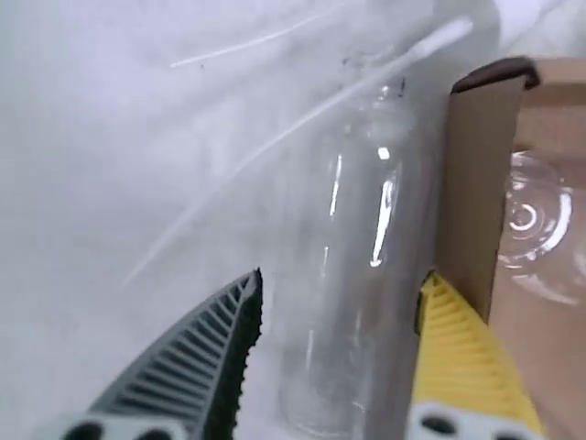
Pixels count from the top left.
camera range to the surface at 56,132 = 151 millimetres
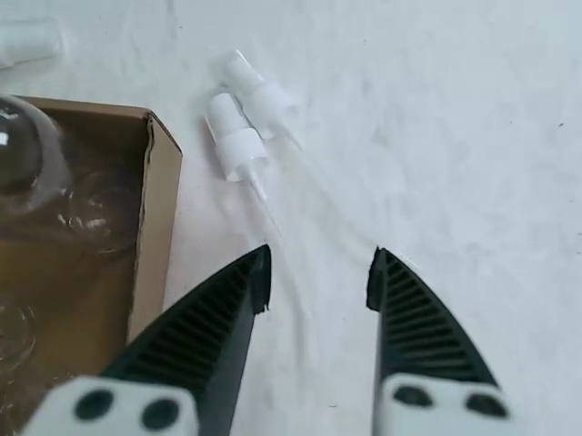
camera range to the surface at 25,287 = 206 millimetres
